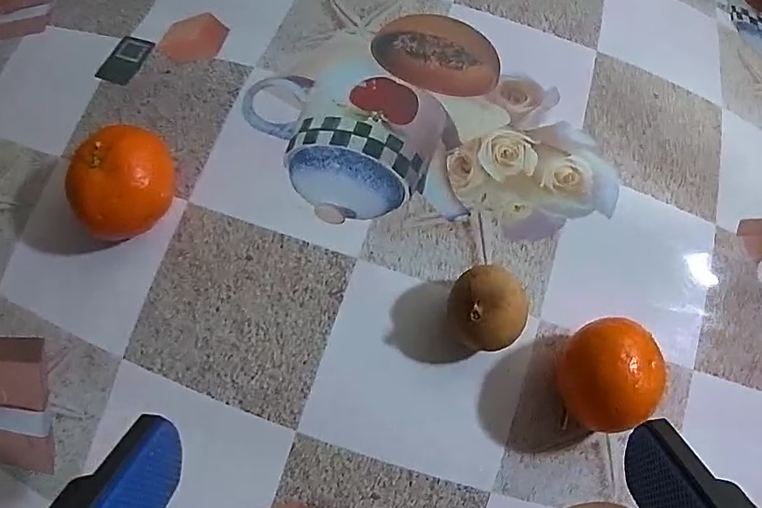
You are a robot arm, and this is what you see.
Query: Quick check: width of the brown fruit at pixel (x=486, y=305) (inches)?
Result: around 1.0 in
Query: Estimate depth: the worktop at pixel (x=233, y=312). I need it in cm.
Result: around 17.4 cm
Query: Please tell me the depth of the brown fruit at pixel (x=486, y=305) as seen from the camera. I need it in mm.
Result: around 158 mm
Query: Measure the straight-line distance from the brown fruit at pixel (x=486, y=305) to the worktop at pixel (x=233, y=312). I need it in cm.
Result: around 8.3 cm
